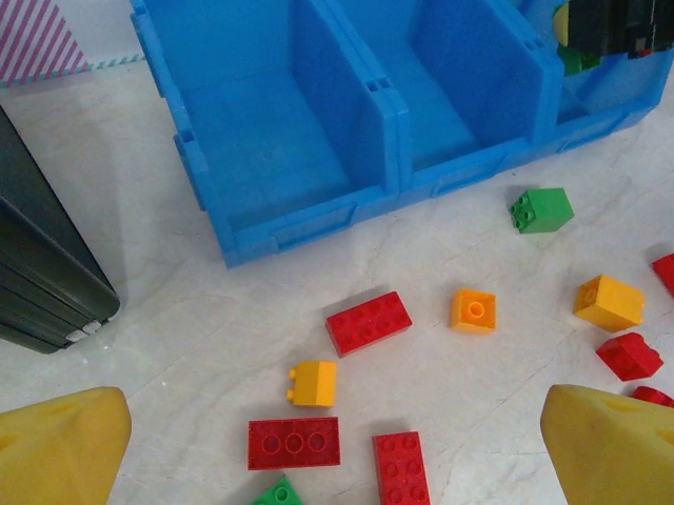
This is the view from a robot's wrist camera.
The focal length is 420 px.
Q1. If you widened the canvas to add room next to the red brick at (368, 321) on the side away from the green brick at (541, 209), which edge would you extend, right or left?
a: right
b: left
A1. b: left

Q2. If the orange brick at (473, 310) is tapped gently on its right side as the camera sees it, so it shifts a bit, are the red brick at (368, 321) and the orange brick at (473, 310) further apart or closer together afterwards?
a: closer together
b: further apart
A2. a: closer together

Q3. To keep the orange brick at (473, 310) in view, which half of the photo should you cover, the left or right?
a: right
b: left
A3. b: left

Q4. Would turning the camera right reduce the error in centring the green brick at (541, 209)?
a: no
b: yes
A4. b: yes

